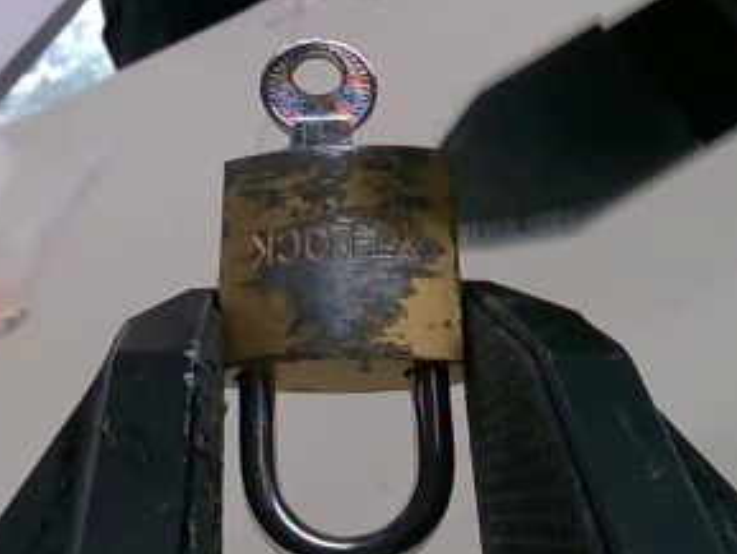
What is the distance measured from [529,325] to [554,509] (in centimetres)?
1.9

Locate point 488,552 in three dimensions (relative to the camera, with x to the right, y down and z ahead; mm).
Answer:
(10, 24, 92)

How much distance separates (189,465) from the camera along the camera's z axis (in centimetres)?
6.9

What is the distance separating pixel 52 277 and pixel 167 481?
45.1 centimetres

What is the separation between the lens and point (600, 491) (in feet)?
0.224

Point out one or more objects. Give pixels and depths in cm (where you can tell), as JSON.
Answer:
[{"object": "brass padlock", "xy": [342, 264], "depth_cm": 10.1}, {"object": "key", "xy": [322, 93], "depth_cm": 11.5}, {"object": "silver shackle", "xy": [342, 481]}]

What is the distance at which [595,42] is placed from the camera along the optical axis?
0.479ft

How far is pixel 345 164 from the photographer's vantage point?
0.343 feet

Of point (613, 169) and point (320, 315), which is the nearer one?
point (320, 315)

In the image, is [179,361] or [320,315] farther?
[320,315]

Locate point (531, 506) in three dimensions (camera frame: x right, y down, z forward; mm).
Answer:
(12, 17, 78)

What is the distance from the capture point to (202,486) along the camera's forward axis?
7.0 centimetres

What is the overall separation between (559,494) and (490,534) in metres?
0.021

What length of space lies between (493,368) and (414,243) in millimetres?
17

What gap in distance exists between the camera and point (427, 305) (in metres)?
0.100

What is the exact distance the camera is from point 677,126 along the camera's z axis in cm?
14.2

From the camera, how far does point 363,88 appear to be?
4.50 inches
